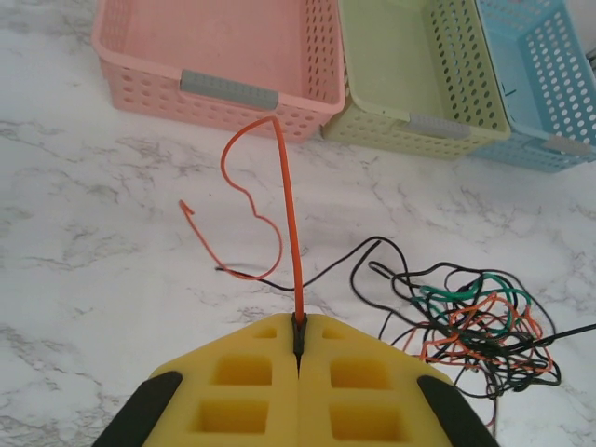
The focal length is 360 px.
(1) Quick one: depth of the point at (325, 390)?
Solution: 60 mm
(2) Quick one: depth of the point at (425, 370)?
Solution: 66 mm
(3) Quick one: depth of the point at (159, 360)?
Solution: 287 mm
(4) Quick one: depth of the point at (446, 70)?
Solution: 502 mm
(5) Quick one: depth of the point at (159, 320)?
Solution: 296 mm
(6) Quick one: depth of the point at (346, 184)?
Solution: 407 mm
